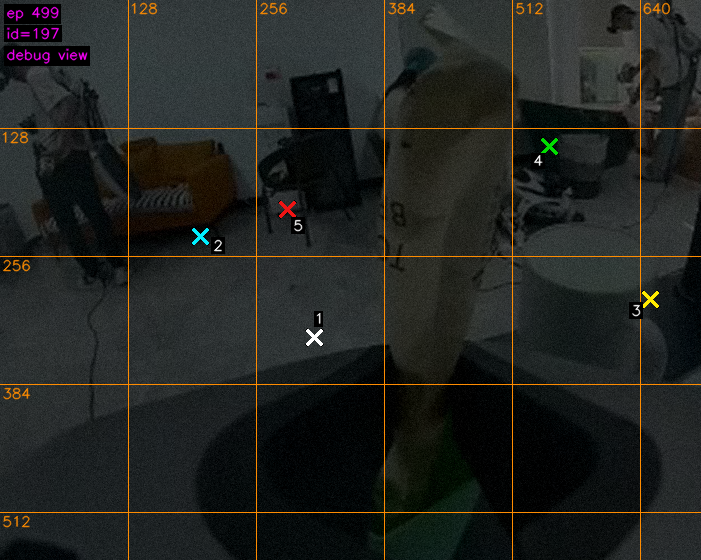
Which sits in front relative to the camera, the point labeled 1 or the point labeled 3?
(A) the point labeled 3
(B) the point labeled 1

(A)

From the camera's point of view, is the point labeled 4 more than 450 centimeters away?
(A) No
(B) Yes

(A)

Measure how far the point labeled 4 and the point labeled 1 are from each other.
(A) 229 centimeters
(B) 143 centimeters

(A)

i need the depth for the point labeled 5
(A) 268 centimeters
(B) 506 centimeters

(A)

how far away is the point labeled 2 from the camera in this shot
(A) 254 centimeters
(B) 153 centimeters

(A)

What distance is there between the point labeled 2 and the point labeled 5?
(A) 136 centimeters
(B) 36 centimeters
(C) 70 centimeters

(C)

